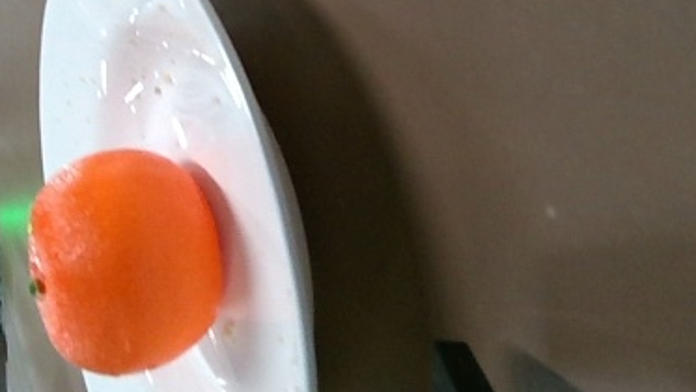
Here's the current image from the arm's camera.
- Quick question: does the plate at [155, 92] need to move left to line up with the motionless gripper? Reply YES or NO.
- NO
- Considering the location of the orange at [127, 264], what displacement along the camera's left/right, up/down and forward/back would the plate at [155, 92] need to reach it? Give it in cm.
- 0.0 centimetres left, 5.3 centimetres down and 5.5 centimetres back
